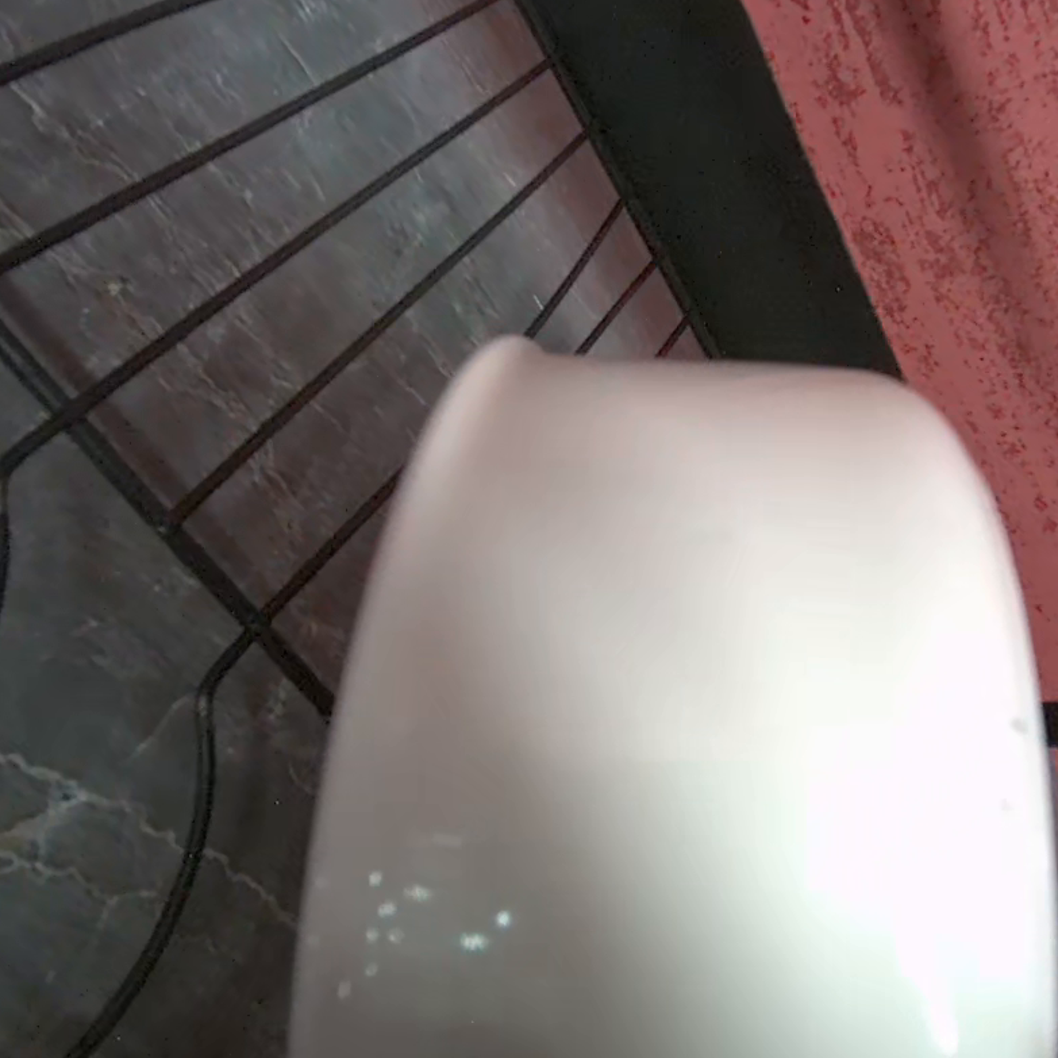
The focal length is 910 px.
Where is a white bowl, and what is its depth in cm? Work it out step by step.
Pixel: (772, 791)
Edge pixels: (316, 820), (1049, 820)
Apparent span = 1049 - 316 = 733 px
Physical span ≈ 5.1 cm
Depth = focal length * physical span / apparent span = 910 * 5.1 / 733 = 6.3 cm
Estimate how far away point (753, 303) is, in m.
0.244
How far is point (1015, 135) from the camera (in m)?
0.398
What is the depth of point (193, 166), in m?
0.159
